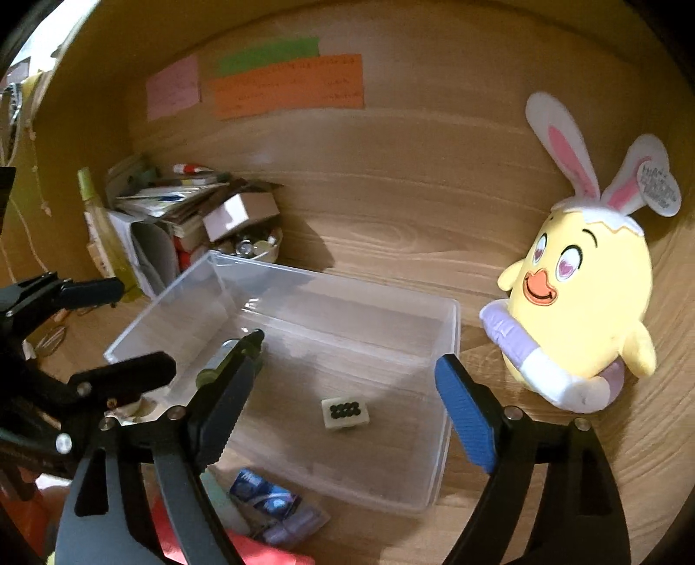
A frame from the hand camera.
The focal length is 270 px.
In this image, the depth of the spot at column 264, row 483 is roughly 15.5 cm.
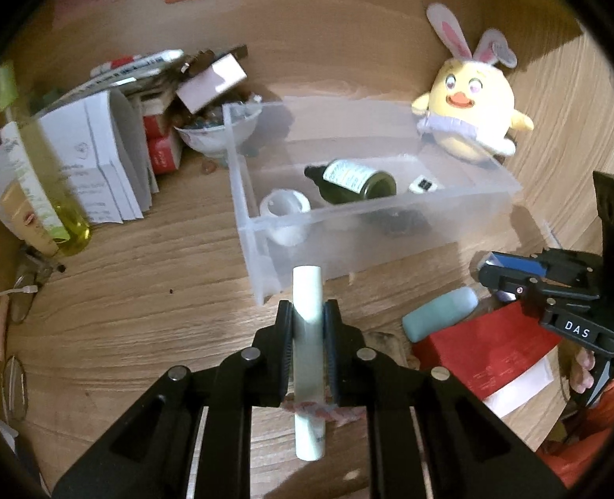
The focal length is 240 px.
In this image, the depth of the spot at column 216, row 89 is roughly 20.2 cm.
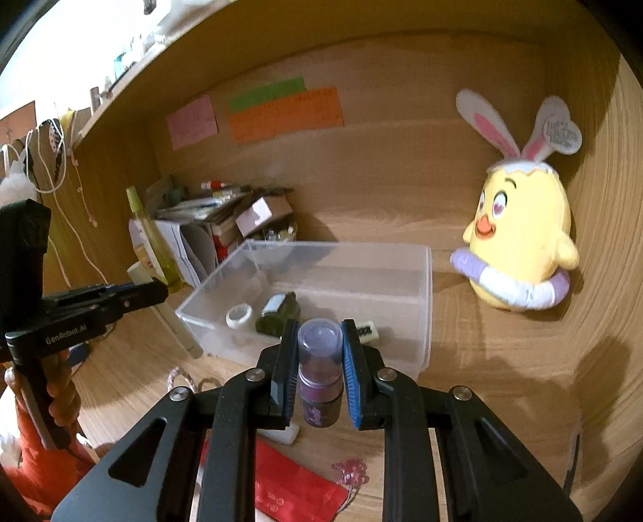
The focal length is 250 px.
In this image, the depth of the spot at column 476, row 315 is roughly 25.8 cm.
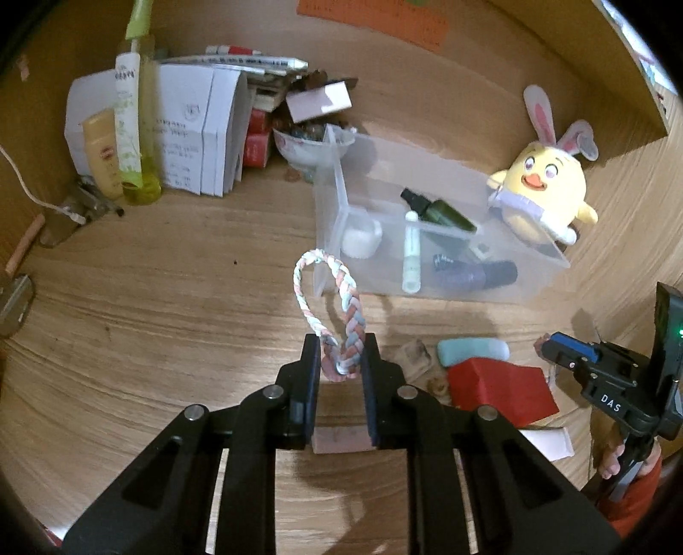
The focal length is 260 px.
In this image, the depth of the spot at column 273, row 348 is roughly 15.8 cm.
